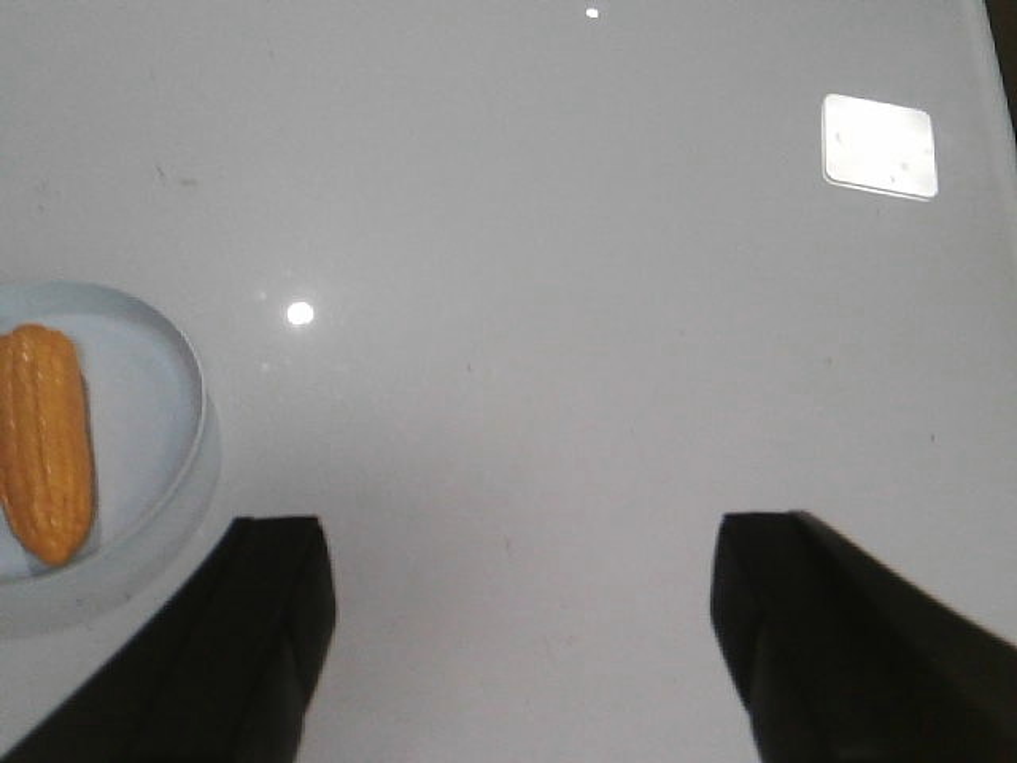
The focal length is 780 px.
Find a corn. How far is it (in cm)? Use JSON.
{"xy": [43, 417], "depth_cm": 40.9}
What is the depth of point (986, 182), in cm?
60.8
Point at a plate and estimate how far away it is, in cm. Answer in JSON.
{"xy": [150, 412], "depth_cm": 45.5}
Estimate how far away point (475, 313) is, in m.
0.51
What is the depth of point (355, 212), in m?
0.54
